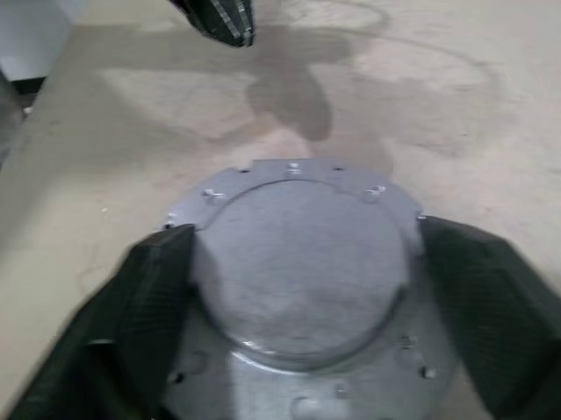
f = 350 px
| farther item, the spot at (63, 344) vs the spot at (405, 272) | spot at (405, 272) |
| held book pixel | not found |
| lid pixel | (299, 262) |
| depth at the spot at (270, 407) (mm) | 75 |
